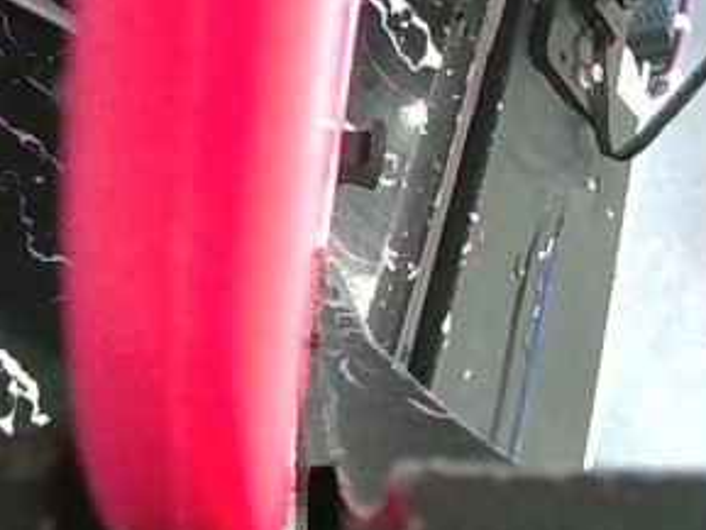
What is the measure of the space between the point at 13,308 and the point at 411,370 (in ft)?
0.59

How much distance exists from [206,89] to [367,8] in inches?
12.81

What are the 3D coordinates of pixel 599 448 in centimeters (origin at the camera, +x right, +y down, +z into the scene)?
(11.6, 8.5, 47.2)

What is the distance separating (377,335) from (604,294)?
16.3cm

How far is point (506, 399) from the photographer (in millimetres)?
413

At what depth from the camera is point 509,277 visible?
1.378ft

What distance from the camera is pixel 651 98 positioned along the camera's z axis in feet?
1.79

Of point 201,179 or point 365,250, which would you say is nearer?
point 201,179

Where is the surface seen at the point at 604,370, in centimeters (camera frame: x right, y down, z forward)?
(12.1, 4.9, 47.9)

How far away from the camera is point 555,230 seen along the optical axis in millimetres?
451

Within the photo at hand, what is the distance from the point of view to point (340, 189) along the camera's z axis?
0.34 m

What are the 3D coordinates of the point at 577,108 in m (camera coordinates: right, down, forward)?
(0.109, -0.077, 0.470)

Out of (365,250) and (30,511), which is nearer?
(30,511)

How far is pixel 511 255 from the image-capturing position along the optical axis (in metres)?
0.42

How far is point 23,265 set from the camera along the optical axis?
242 mm

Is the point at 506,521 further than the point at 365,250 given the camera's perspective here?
No

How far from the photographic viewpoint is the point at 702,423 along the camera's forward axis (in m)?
0.57

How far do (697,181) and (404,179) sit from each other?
0.29 metres

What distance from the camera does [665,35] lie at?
1.796ft

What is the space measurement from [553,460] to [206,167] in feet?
1.34

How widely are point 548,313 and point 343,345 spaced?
34.5 centimetres
